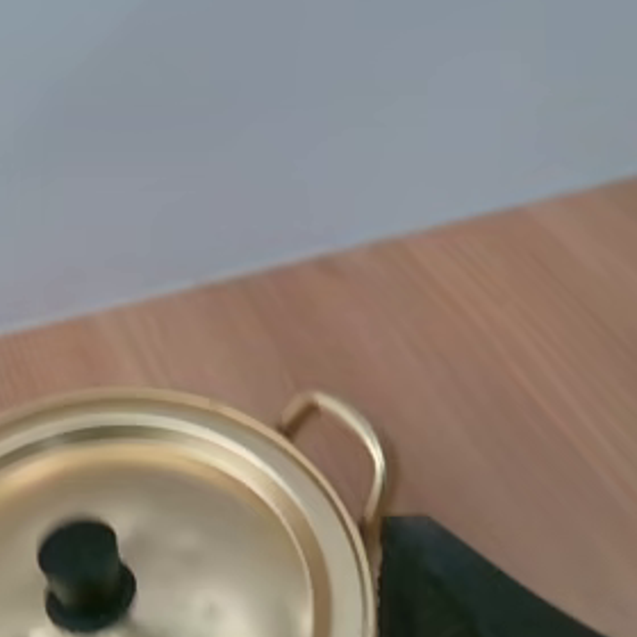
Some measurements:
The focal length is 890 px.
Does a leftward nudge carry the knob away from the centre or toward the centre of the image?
away from the centre

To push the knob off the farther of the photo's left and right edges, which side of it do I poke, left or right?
left

